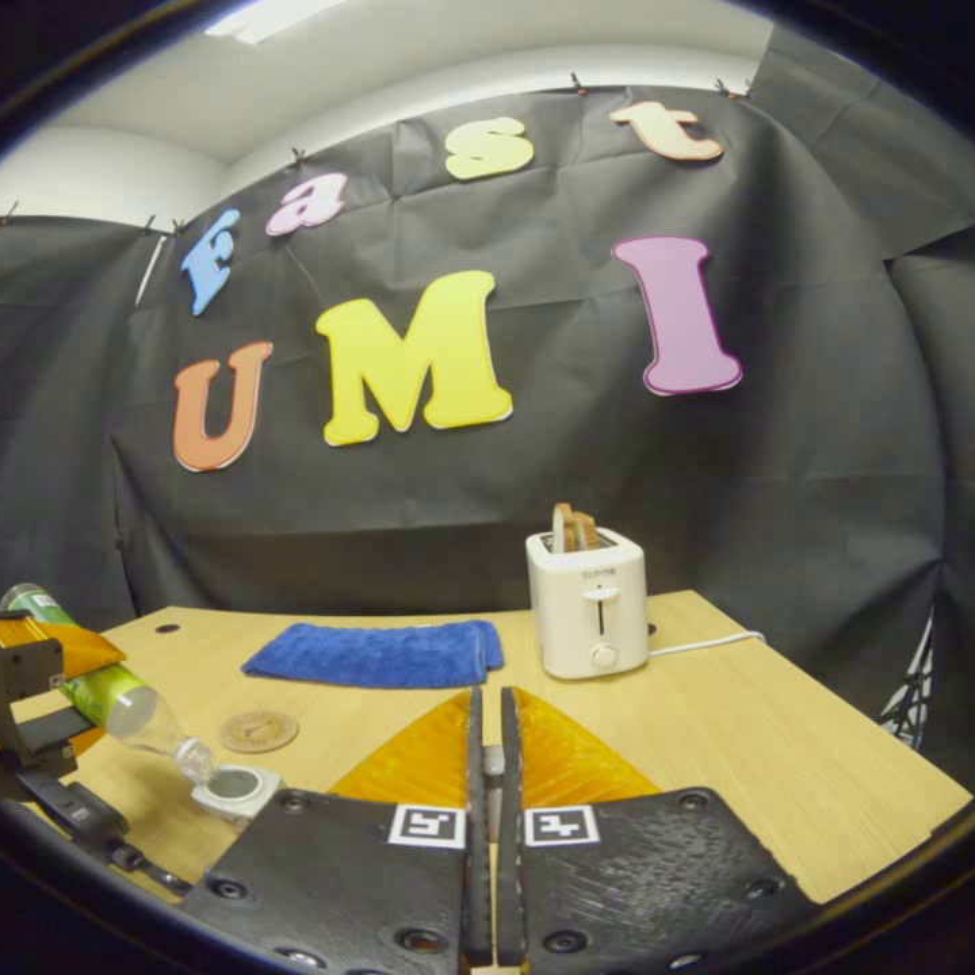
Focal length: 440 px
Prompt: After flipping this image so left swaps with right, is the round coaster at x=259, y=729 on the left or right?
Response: right

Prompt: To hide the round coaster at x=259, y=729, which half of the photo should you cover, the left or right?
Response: left

